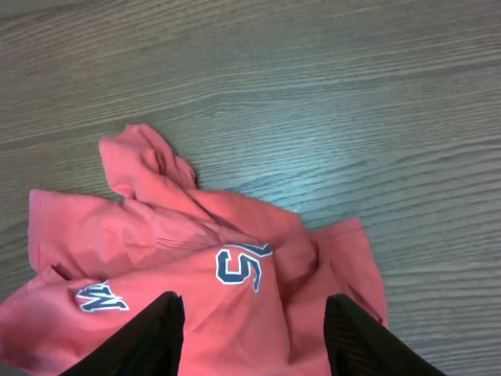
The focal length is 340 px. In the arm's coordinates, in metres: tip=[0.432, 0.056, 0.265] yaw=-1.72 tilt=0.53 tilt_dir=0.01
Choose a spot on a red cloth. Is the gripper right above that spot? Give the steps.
Red cloth: at (147, 241)
Spot straight below the gripper: (276, 246)
Gap right in the image ≈ -0.134 m
Gap up in the image ≈ 0.002 m
Image right, in the arm's axes = (cos(yaw), sin(yaw)) = (cos(-1.72), sin(-1.72)) = (-0.149, -0.989)
Image up, in the arm's axes = (-sin(yaw), cos(yaw)) = (0.989, -0.149)
Move = gap right * image right + gap up * image up = -0.134 * (-0.149, -0.989) + 0.002 * (0.989, -0.149) = (0.022, 0.132) m
Goal = tip + move = (0.432, 0.056) + (0.022, 0.132) = (0.454, 0.188) m
Length of the move = sqrt(0.022^2 + 0.132^2) = 0.134 m
Lined up (within 0.02 m)? 0.134 >= 0.02, so no
